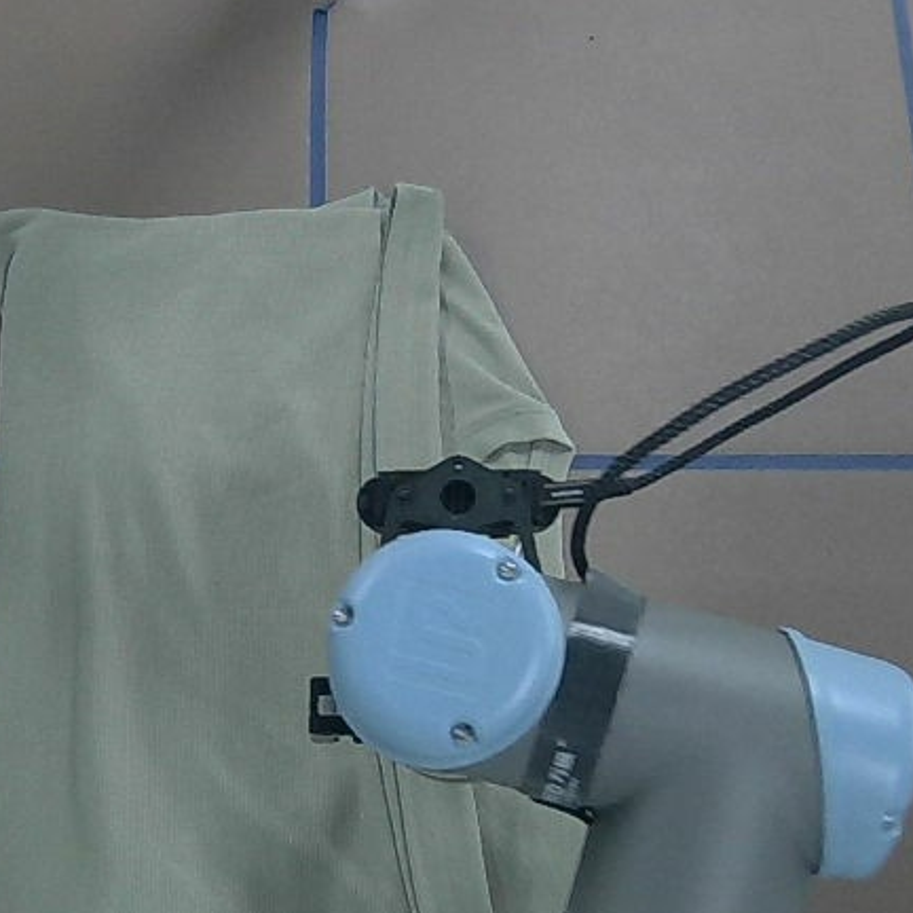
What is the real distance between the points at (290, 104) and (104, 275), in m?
0.186
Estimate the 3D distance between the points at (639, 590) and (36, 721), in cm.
35.6
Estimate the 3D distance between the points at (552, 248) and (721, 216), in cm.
11.7
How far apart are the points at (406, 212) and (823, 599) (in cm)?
35.0
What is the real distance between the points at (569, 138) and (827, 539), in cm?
32.2
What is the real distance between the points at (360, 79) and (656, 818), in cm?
68.9
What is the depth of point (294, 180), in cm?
97.3
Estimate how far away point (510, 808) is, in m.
0.815
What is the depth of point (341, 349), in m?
0.914
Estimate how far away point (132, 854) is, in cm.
78.4
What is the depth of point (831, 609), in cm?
86.6
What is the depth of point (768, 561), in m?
0.882
